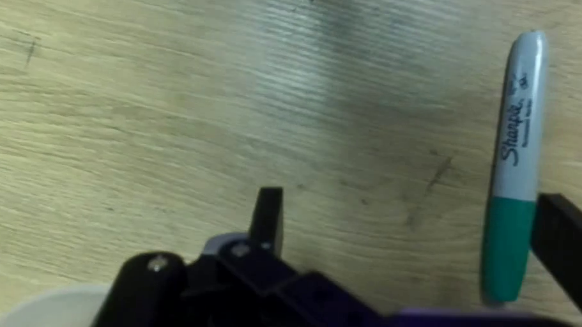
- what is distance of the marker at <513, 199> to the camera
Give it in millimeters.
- About 229 millimeters.
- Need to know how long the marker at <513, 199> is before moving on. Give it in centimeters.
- Roughly 13.7 centimeters at its longest.
